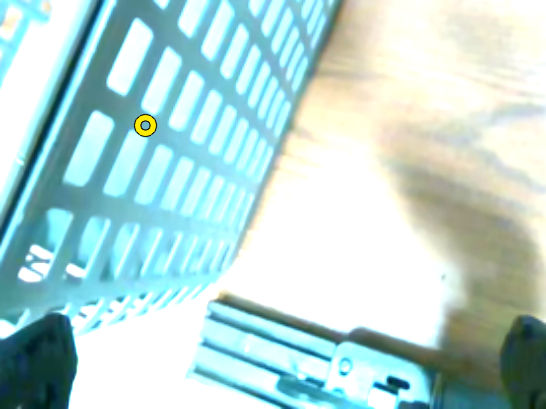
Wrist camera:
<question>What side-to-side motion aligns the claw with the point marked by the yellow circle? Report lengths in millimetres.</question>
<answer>That's 49 millimeters to the left.</answer>
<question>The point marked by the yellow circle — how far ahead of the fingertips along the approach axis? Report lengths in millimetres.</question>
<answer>Something like 95 millimeters.</answer>
